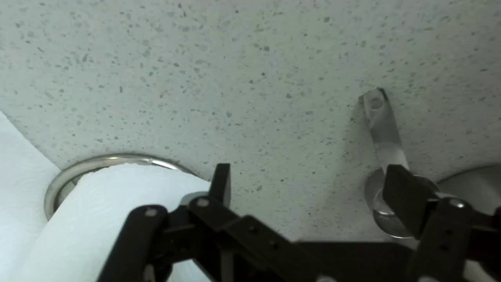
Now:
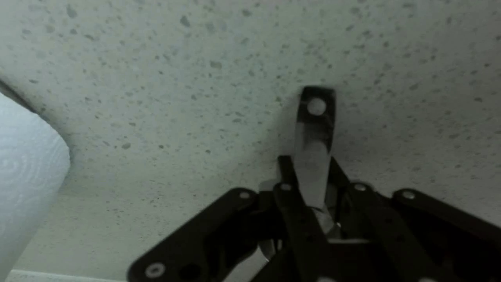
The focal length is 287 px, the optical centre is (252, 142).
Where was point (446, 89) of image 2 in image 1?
[457, 72]
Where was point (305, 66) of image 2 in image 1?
[362, 94]
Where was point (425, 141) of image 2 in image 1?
[464, 110]
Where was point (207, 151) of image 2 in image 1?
[313, 173]
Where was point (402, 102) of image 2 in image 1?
[433, 90]
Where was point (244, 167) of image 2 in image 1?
[341, 176]
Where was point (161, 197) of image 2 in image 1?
[286, 224]
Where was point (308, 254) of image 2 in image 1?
on the gripper
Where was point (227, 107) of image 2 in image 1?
[320, 136]
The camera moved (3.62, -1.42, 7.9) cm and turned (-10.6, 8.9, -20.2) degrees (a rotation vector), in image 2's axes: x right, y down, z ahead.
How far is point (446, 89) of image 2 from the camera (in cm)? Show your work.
Same point in image 1: (457, 72)
Lens distortion: small
Without the rotation = (457, 72) rotated by (10.6, -8.9, 20.2) degrees = (422, 89)
Parallax in x = 422 − 446 = -24 px
Pixels from centre = 422 − 252 = 170 px
Depth = (focal length × move right − pixels from centre × move ahead) ÷ parallax = (287 × 3.62 − 170 × 7.9) ÷ (-24) = (1038.94 − 1343) ÷ (-24) = -304.06 ÷ (-24) = 12.7 cm
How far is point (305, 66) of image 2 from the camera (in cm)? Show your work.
Same point in image 1: (362, 94)
Lens distortion: small
Without the rotation = (362, 94) rotated by (10.6, -8.9, 20.2) degrees = (336, 76)
Parallax in x = 336 − 305 = 31 px
Pixels from centre = 336 − 252 = 84 px
Depth = (focal length × move right − pixels from centre × move ahead) ÷ parallax = (287 × 3.62 − 84 × 7.9) ÷ 31 = (1038.94 − 663.6) ÷ 31 = 375.34 ÷ 31 = 12.1 cm
